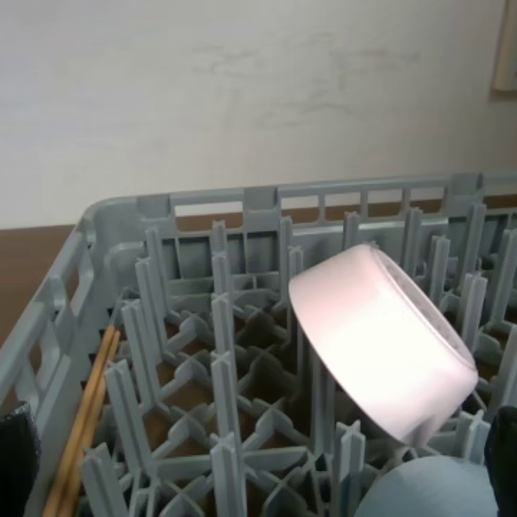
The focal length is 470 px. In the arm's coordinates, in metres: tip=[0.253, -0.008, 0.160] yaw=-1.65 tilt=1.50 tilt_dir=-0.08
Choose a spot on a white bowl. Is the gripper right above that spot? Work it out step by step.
White bowl: pixel (392, 351)
Spot straight below the gripper: below the image
Offset right in the image ≈ 0.060 m
Offset up in the image ≈ 0.105 m
Image right, in the arm's axes = (cos(yaw), sin(yaw)) = (cos(-1.65), sin(-1.65)) = (-0.079, -0.997)
Image up, in the arm's axes = (-sin(yaw), cos(yaw)) = (0.997, -0.079)
Move = offset right × image right + offset up × image up = 0.060 × (-0.079, -0.997) + 0.105 × (0.997, -0.079) = (0.100, -0.068) m
New position = tip + move = (0.253, -0.008) + (0.100, -0.068) = (0.353, -0.076) m
Length of the move = √(0.100² + (-0.068)²) = 0.121 m
Lined up (within 0.02 m)? 0.121 ≥ 0.02, so no
